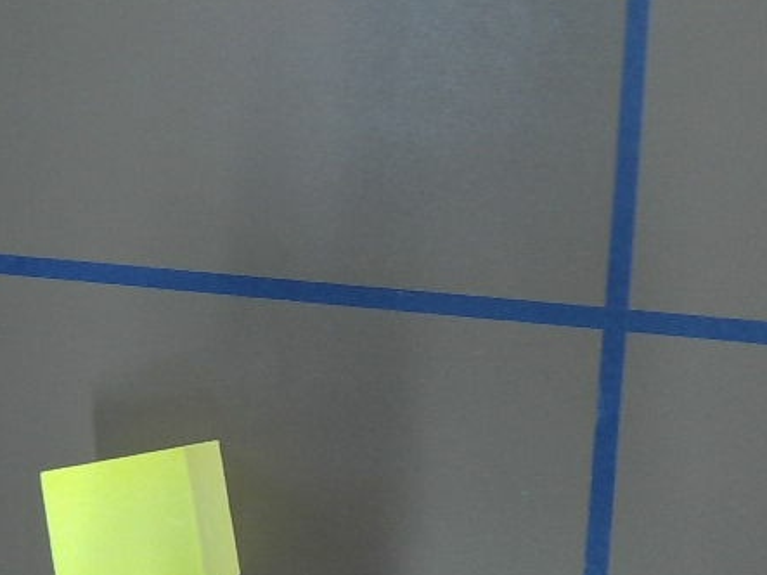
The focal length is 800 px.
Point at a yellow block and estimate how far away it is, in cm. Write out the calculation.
Location: (139, 523)
Edge pixels: (53, 549), (230, 520)
Size in pixels = sqrt((230 - 53)^2 + (549 - 520)^2) = 179 px
True size ≈ 7.7 cm
Distance from the camera = focal length * true size / size in pixels = 800 * 7.7 / 179 = 34.4 cm
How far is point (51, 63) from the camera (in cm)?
39.9
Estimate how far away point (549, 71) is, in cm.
36.6
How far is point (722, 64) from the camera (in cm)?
35.7
